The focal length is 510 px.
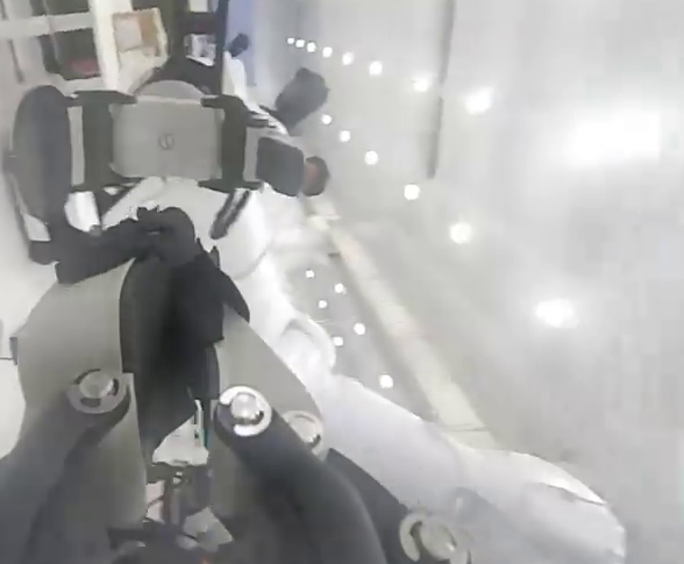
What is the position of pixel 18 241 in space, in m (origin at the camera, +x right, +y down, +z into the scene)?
(-1.451, -0.184, 2.031)

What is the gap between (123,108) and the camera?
0.240m

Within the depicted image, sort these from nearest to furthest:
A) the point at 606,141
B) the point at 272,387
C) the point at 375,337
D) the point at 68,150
the point at 272,387 → the point at 68,150 → the point at 606,141 → the point at 375,337

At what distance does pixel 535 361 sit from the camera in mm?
5503

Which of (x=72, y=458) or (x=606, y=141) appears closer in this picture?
(x=72, y=458)

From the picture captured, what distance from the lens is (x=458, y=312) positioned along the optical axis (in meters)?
6.067

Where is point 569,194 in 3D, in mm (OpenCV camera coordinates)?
(1720, -720, 5022)

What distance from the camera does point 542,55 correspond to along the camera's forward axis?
5.022 m

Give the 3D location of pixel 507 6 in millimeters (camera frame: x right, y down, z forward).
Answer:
(1329, -2433, 5205)

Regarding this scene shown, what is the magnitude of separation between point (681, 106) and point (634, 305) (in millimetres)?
1434

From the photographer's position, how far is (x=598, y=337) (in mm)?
5027

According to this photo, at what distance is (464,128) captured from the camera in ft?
18.825

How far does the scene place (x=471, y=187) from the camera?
18.817 feet

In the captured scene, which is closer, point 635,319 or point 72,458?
point 72,458

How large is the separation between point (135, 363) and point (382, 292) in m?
6.445

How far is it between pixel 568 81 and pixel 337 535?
17.629ft

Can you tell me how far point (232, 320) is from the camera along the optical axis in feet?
0.381

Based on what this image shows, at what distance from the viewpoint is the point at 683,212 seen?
4.460 metres

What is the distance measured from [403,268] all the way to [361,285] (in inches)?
19.73

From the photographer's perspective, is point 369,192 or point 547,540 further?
point 369,192

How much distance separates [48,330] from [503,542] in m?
0.523

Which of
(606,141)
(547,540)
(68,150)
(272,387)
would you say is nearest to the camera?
(272,387)

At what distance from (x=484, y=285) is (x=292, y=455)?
19.203ft
